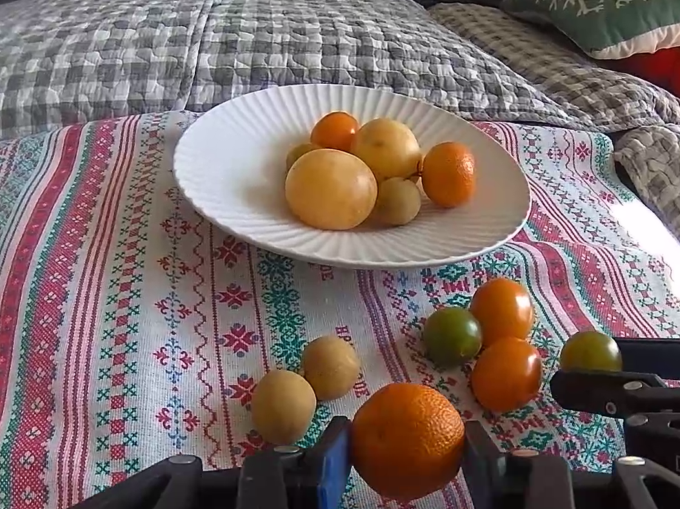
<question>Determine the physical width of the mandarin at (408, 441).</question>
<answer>1.3 in.</answer>
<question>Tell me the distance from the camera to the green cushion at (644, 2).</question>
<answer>17.6 in.</answer>
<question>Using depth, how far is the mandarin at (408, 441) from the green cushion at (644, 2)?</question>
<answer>24.0 in.</answer>
